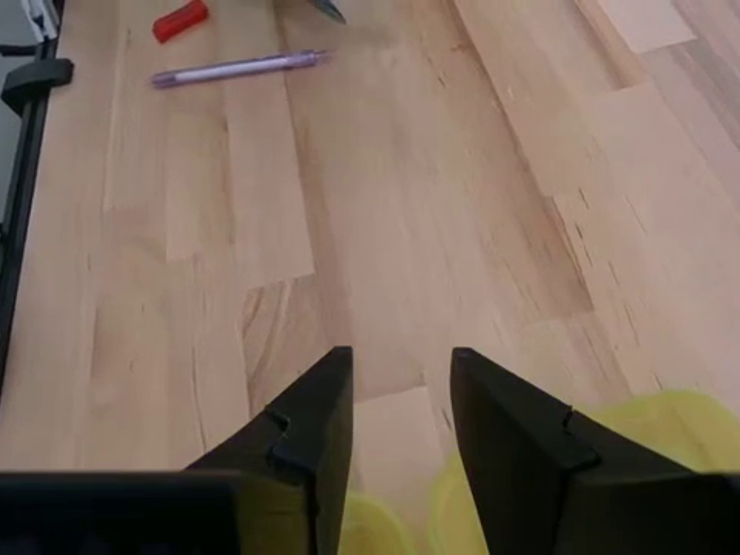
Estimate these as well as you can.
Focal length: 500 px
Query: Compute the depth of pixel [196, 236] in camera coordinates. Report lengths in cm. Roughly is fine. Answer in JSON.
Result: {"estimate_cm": 31}
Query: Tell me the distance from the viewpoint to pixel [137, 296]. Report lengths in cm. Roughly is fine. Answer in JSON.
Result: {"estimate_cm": 30}
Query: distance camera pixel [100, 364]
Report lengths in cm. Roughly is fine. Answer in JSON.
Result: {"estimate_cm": 28}
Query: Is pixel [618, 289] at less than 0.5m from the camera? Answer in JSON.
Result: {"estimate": true}
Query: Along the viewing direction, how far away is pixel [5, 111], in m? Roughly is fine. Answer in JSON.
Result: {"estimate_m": 0.41}
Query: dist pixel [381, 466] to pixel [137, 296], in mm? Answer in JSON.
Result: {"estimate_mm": 178}
